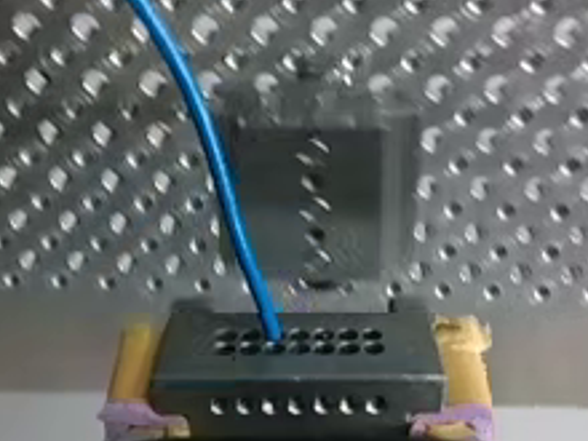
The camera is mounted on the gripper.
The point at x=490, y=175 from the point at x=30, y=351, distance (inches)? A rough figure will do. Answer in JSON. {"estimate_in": 9}
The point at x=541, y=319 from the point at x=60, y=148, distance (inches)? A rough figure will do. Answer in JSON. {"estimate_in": 8}
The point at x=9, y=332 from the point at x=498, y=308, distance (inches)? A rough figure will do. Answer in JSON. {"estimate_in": 8}
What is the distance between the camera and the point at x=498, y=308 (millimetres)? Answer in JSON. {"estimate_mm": 341}
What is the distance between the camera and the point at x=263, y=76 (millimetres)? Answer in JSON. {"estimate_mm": 287}
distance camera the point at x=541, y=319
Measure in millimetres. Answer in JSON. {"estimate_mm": 343}
